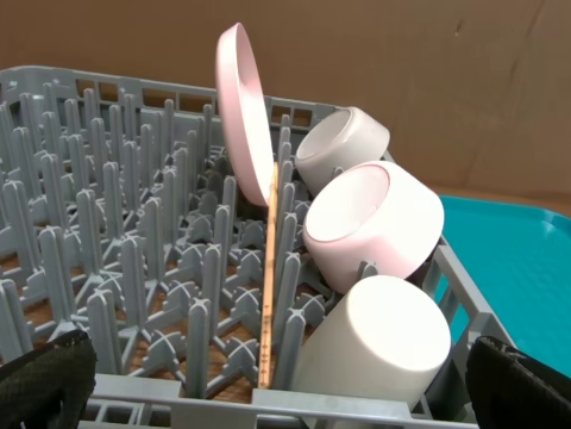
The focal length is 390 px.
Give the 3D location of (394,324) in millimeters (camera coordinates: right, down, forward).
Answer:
(54, 54, 190)

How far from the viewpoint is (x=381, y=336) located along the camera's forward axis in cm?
18.6

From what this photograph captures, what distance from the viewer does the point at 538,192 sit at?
0.651 m

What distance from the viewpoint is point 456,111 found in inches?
22.89

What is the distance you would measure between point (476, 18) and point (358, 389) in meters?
0.521

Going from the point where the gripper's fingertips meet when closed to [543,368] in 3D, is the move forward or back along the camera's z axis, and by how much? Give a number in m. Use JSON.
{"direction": "back", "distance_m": 0.021}

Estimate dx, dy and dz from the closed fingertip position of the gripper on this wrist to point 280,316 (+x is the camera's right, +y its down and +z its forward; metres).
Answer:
(-0.002, 0.038, 0.178)

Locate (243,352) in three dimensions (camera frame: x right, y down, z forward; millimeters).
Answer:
(-28, 92, 257)

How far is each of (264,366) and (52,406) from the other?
0.620 ft

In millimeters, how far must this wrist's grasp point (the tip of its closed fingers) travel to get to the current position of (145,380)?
84

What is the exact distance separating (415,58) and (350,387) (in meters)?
0.489

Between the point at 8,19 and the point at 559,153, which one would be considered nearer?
the point at 8,19

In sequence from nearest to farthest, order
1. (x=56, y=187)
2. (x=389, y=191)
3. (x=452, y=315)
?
(x=452, y=315) < (x=389, y=191) < (x=56, y=187)

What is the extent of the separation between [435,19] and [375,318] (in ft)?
1.561

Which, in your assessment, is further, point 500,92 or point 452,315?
point 500,92

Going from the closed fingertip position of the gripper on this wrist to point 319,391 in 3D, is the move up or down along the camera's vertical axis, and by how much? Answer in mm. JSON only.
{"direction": "down", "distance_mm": 62}

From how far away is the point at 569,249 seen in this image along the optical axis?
48.4cm

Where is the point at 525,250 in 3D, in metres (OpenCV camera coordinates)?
(0.289, 0.044, 0.464)

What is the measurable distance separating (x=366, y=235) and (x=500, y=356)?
19.0 cm

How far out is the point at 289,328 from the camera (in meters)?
0.206

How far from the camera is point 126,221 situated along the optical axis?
39.6 cm

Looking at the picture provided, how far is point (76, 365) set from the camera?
8.7 centimetres

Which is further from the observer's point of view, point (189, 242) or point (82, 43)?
point (82, 43)

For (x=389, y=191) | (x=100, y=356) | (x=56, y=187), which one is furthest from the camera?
(x=56, y=187)

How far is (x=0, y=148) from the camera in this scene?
0.445m

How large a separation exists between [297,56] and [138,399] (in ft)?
1.649

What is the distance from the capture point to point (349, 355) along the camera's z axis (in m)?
0.191
